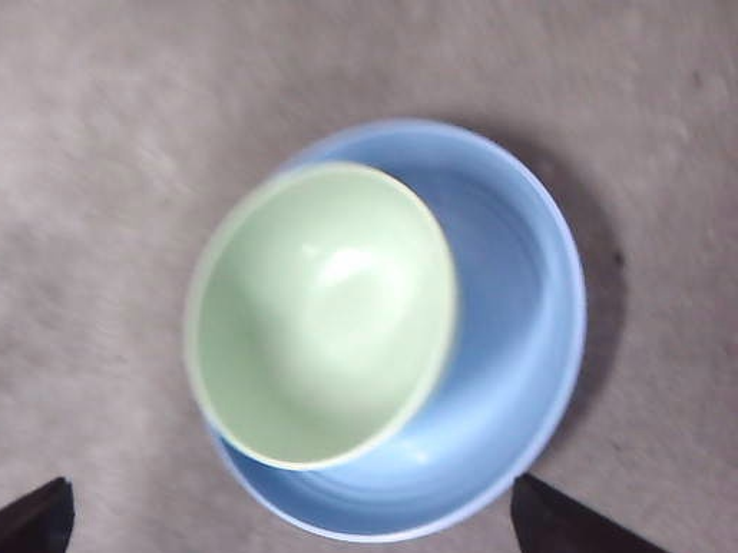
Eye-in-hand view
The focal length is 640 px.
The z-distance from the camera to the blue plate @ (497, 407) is 288 millimetres.
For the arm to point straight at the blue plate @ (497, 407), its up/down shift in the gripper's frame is 59 millimetres down.
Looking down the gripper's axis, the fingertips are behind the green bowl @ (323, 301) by 222 millimetres.
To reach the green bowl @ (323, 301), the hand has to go right.
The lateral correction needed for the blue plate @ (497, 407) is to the right.
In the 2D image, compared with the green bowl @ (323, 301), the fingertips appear lower.
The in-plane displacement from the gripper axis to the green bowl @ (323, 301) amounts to 17 millimetres right and 31 millimetres down.
